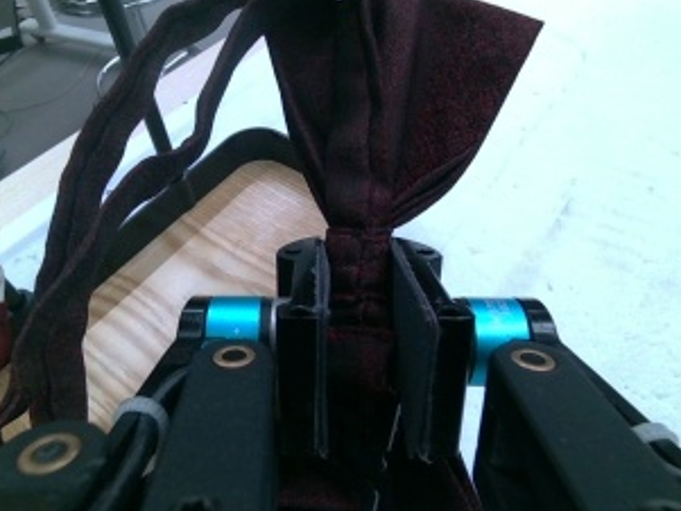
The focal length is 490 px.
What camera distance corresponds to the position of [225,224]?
0.244 metres

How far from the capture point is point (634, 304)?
21.9 centimetres

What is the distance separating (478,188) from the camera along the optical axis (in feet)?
0.876

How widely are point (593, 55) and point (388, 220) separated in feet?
1.059

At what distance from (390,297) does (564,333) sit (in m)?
0.148

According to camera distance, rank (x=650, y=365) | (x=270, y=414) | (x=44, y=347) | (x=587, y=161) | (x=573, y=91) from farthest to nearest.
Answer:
(x=573, y=91)
(x=587, y=161)
(x=650, y=365)
(x=44, y=347)
(x=270, y=414)

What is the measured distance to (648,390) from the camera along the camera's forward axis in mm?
196

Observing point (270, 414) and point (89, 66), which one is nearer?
point (270, 414)

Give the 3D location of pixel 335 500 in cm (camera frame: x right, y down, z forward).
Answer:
(-0.1, 4.1, 8.3)

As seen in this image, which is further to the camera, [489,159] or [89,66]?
[89,66]

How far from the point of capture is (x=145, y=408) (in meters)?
0.064

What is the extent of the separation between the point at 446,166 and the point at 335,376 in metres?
0.044

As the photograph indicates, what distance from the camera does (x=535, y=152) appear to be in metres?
0.283

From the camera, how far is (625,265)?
23.3cm

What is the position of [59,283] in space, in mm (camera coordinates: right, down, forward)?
(-49, 5, 83)

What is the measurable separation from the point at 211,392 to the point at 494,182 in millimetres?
237

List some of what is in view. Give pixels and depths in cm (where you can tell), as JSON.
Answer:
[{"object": "bow tie", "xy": [394, 98]}, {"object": "tray", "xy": [200, 247], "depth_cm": 23.5}]

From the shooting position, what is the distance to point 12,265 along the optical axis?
0.245 metres
